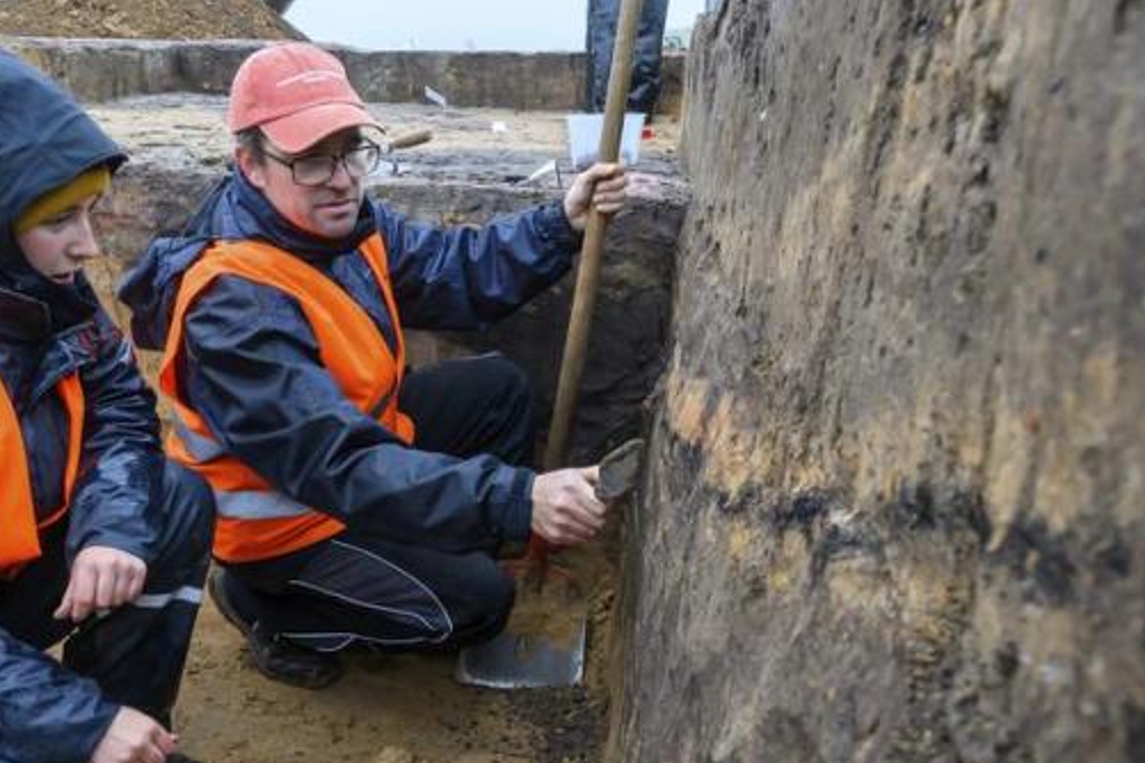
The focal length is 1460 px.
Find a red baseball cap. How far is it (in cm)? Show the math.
Location: (295, 97)
Edges: (234, 90), (369, 110)
Span in the image = sqrt((369 - 234)^2 + (110 - 90)^2) = 136 px
Real span ≈ 19.8 cm
Distance = focal length * real span / span in the image = 1460 * 19.8 / 136 = 212.6 cm
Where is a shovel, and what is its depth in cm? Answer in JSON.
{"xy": [529, 643], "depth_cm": 257.9}
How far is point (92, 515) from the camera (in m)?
2.010
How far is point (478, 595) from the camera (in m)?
2.406
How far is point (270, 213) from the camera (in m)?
2.164
